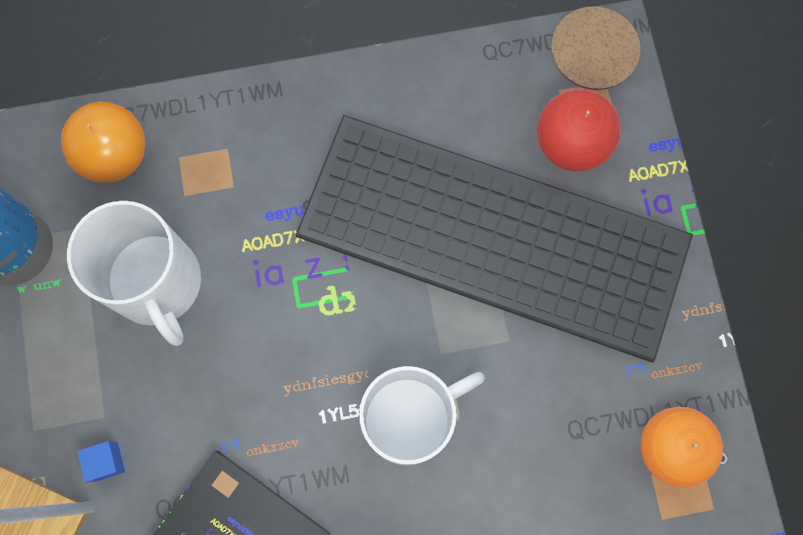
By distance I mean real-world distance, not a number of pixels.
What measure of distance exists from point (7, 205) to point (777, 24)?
145.1 cm

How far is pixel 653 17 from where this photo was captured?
5.720 ft

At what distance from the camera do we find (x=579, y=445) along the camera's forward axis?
2.845 feet

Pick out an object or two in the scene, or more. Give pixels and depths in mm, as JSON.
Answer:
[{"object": "coaster", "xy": [595, 48], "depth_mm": 949}, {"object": "mug", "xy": [411, 413], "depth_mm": 869}]

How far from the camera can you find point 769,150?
1.688 m

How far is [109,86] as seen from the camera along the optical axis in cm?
171.0

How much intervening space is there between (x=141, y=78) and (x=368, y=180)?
3.138 ft

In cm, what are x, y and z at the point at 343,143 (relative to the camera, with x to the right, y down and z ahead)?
(-5.7, -12.1, 91.2)

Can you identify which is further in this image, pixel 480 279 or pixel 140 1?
pixel 140 1

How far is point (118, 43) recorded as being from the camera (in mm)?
1729

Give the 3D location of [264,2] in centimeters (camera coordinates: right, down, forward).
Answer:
(-25.5, -49.3, 174.7)

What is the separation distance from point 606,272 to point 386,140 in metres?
0.247

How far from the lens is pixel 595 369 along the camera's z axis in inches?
34.75

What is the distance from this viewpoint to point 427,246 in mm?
893

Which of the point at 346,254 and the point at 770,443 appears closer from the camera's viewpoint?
the point at 346,254

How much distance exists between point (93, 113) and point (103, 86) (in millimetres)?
905

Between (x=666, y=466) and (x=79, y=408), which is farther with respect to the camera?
(x=79, y=408)

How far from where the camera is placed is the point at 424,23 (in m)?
1.739
